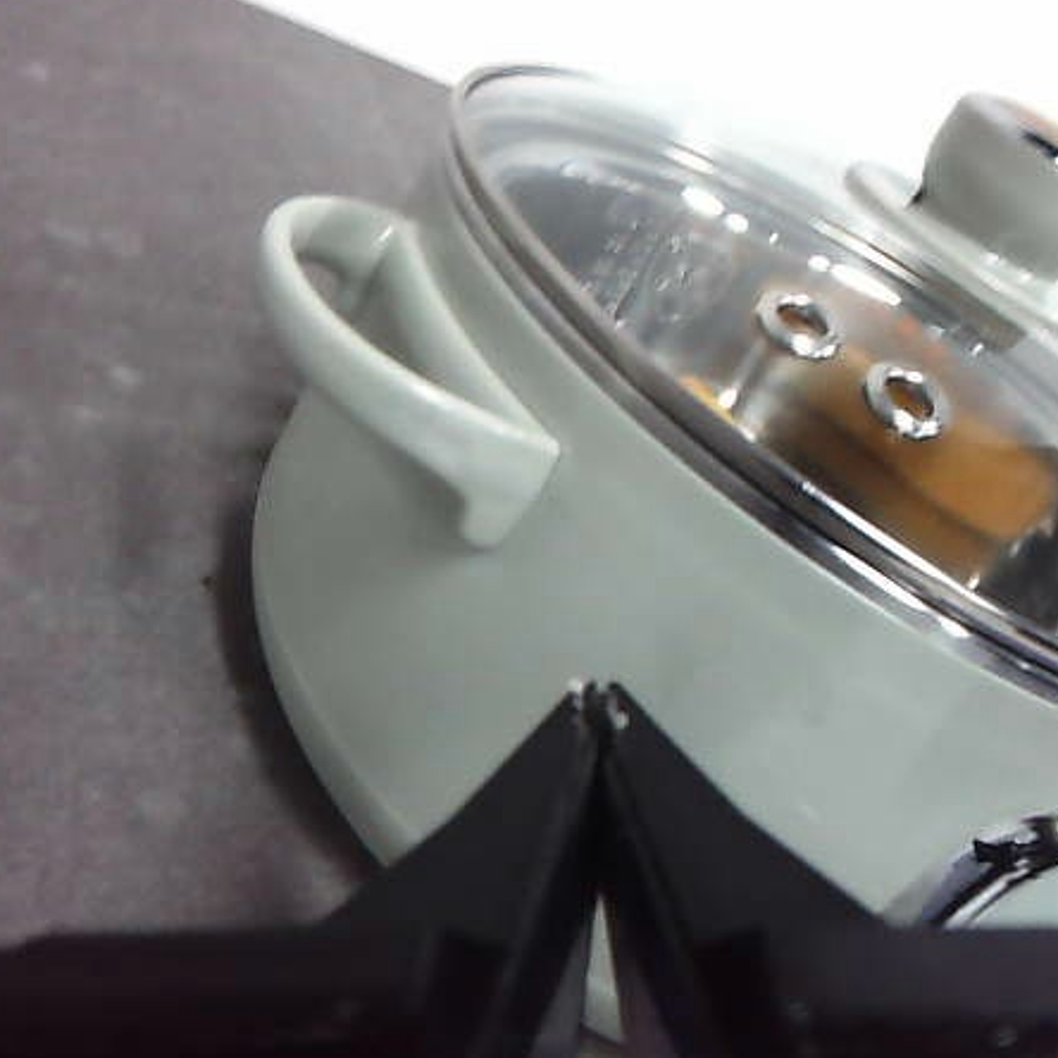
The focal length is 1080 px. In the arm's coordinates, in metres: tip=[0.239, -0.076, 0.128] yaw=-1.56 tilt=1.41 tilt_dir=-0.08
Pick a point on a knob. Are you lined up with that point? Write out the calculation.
Knob: pixel (1011, 179)
Where the gripper would land if lowered straight down: below the picture
Error right in the picture: about 0.063 m
Error up in the picture: about 0.130 m
Picture right, in the arm's axes = (cos(yaw), sin(yaw)) = (cos(-1.56), sin(-1.56)) = (0.011, -1.000)
Picture up, in the arm's axes = (-sin(yaw), cos(yaw)) = (1.000, 0.011)
Move = error right * picture right + error up * picture up = 0.063 * (0.011, -1.000) + 0.130 * (1.000, 0.011) = (0.131, -0.062) m
Target = tip + move = (0.239, -0.076) + (0.131, -0.062) = (0.370, -0.138) m
Length of the move = sqrt(0.131^2 + (-0.062)^2) = 0.145 m
Lined up (within 0.02 m)? 0.145 >= 0.02, so no
